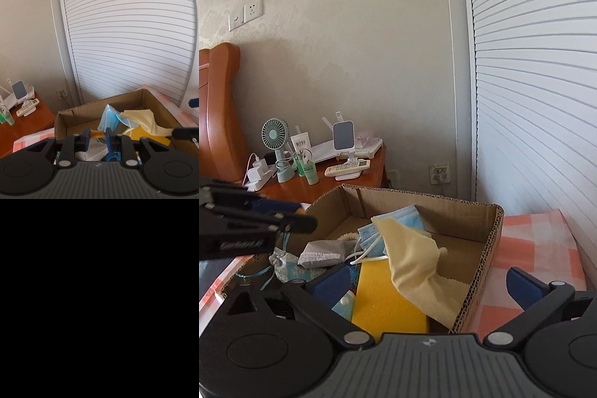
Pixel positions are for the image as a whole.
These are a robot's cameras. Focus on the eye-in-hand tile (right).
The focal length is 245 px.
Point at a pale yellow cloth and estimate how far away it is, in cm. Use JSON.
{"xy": [415, 254], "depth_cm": 21.5}
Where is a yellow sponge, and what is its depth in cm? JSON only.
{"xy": [385, 300], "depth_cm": 21.7}
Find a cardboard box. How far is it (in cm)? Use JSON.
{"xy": [489, 245], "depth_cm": 23.1}
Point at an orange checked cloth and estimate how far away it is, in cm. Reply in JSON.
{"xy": [535, 245], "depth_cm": 31.6}
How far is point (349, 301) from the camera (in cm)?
21.4
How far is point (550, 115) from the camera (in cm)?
35.7
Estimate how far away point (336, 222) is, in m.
0.373
